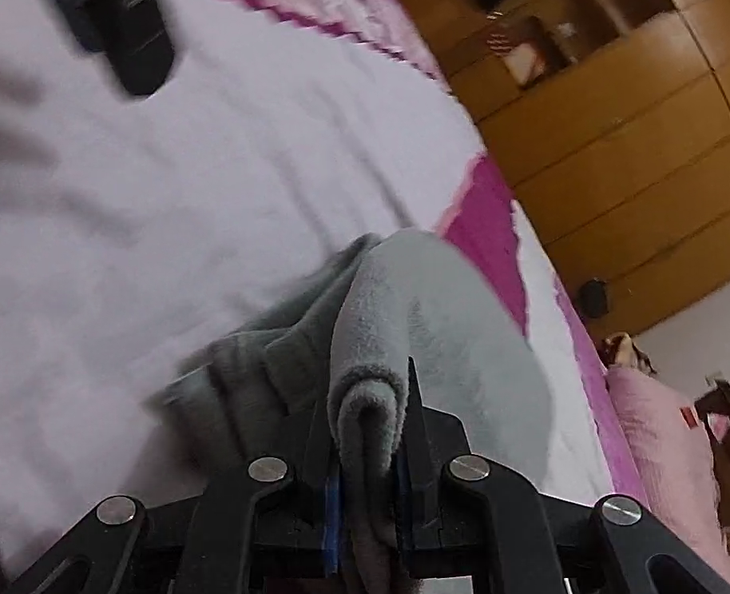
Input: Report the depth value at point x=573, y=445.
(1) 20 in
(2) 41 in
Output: (1) 20 in
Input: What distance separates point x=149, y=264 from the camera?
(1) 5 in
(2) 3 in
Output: (1) 5 in
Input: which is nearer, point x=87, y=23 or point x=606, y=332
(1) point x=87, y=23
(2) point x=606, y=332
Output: (1) point x=87, y=23
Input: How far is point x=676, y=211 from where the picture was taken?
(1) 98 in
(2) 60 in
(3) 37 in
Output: (1) 98 in
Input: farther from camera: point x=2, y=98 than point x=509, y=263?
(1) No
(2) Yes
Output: (1) No
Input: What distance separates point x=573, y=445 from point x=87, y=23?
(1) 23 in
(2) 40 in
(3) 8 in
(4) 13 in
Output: (1) 23 in
